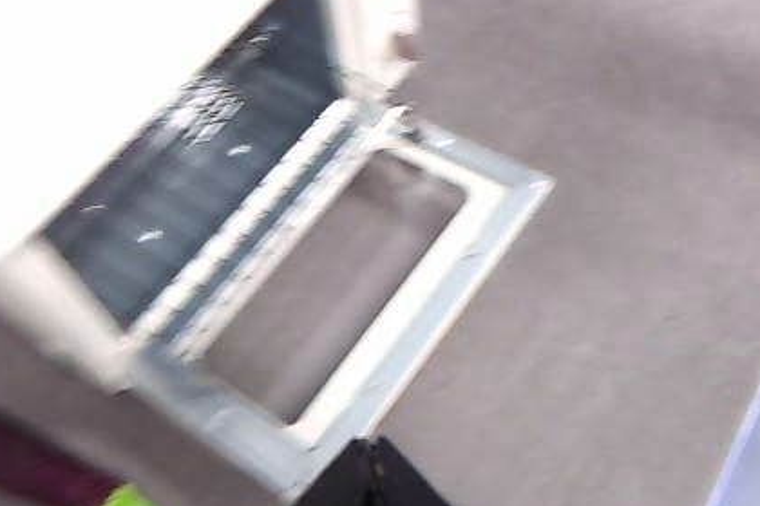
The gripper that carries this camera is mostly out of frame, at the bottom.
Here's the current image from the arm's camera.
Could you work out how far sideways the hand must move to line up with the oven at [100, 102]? 14.4 centimeters to the left
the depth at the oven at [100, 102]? 44.1 centimeters
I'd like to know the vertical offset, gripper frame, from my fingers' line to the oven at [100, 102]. 1.6 centimeters up
